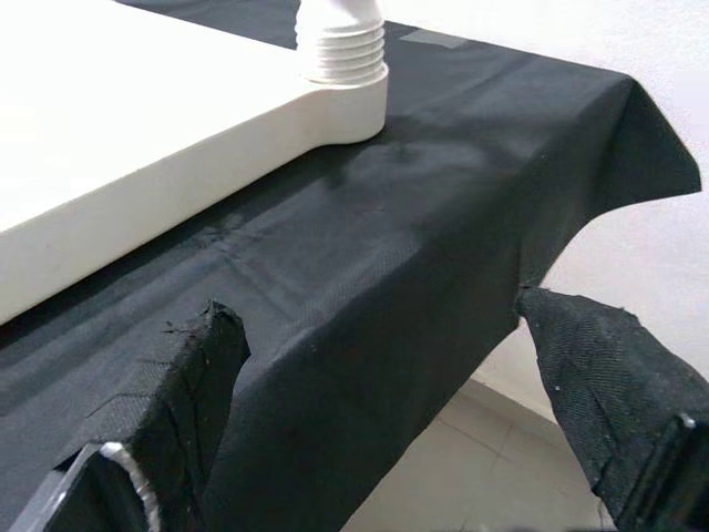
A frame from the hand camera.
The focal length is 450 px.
[INFO] greater camera distance (the surface at (x=503, y=55), the surface at (x=104, y=405)): surface at (x=503, y=55)
[INFO] the surface at (x=452, y=91) distance to camera (cm): 36.5
[INFO] the surface at (x=627, y=90) range from camera (cm): 37.5
[INFO] which farther the surface at (x=646, y=175) vs the surface at (x=287, y=432): surface at (x=646, y=175)
[INFO] depth of the surface at (x=274, y=144) (cm): 25.7
[INFO] Distance (the surface at (x=503, y=55), the surface at (x=646, y=175)) (cm): 17.2
[INFO] dist the surface at (x=104, y=405) to the surface at (x=287, y=432) (cm): 11.6
